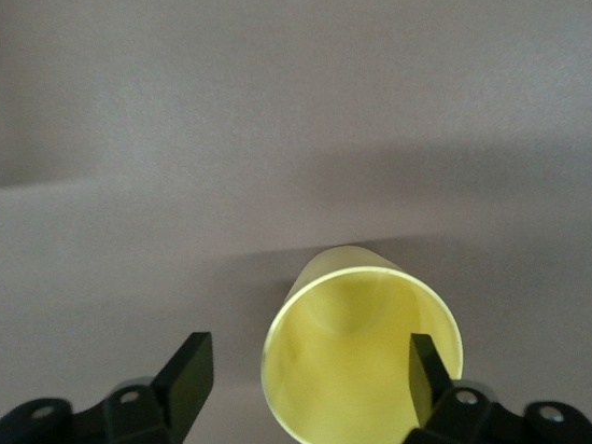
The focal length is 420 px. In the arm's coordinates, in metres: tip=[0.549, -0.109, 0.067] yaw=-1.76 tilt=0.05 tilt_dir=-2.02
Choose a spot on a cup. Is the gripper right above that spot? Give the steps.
Cup: at (336, 348)
Spot straight below the gripper: (311, 307)
Gap right in the picture ≈ 0.012 m
Gap up in the picture ≈ -0.020 m
Picture right, in the arm's axes = (cos(yaw), sin(yaw)) = (cos(-1.76), sin(-1.76)) = (-0.188, -0.982)
Picture up, in the arm's axes = (-sin(yaw), cos(yaw)) = (0.982, -0.188)
Move = gap right × picture right + gap up × picture up = 0.012 × (-0.188, -0.982) + (-0.020) × (0.982, -0.188) = (-0.022, -0.008) m
Goal = tip + move = (0.549, -0.109) + (-0.022, -0.008) = (0.527, -0.117) m
Length of the move = √((-0.022)² + (-0.008)²) = 0.023 m
Lined up (within 0.02 m)? 0.023 ≥ 0.02, so no
